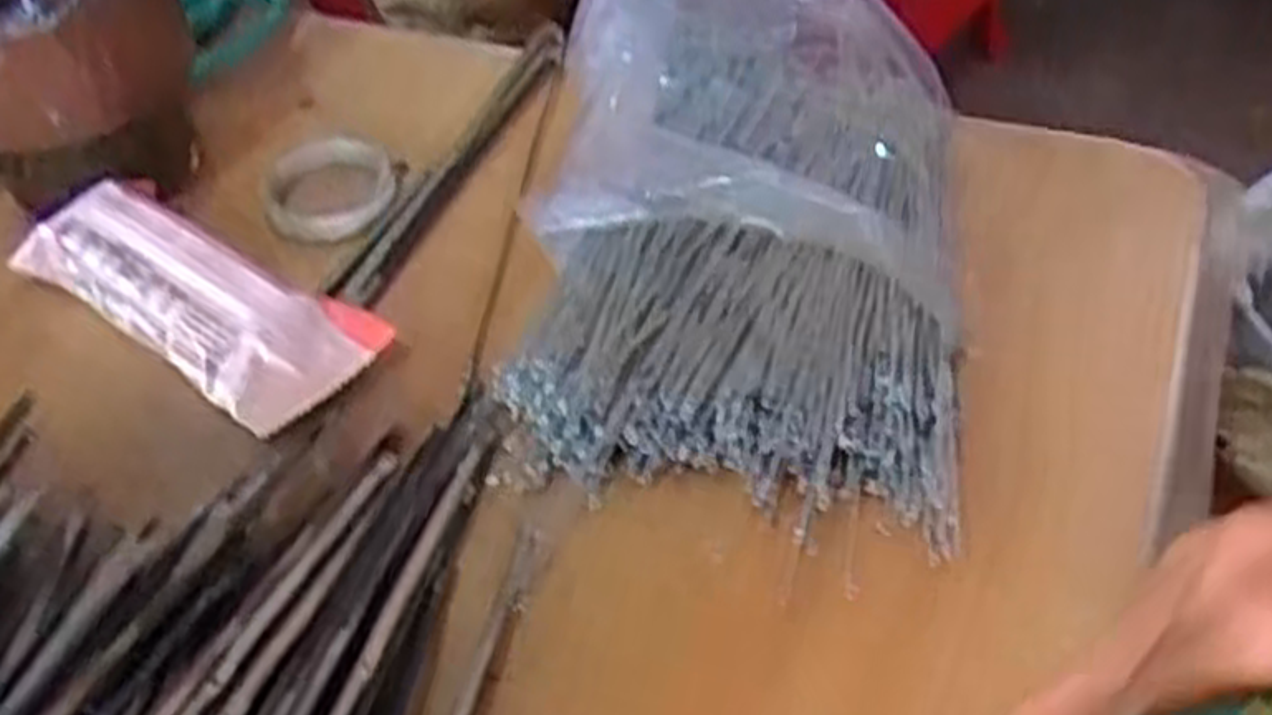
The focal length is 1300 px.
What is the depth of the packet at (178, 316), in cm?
40.7
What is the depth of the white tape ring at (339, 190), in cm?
45.7
